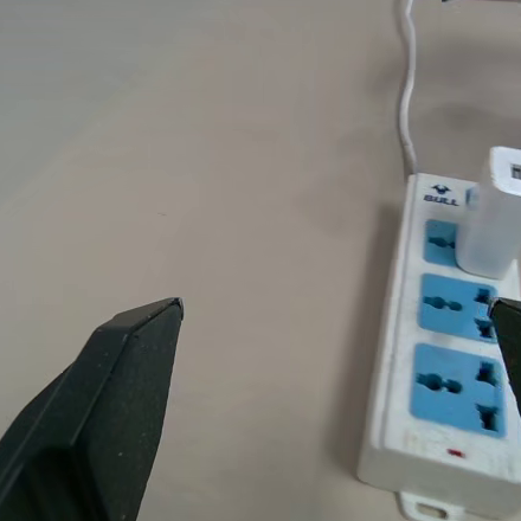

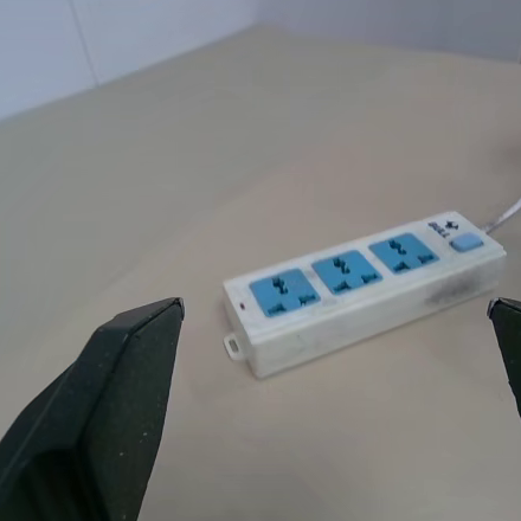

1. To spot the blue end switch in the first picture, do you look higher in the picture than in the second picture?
no
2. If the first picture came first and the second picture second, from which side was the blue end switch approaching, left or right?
right
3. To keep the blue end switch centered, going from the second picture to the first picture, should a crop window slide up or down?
down
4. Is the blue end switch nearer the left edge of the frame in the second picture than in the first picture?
yes
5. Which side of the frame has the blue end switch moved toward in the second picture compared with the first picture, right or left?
left
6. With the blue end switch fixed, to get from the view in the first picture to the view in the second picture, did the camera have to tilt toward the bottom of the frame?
yes
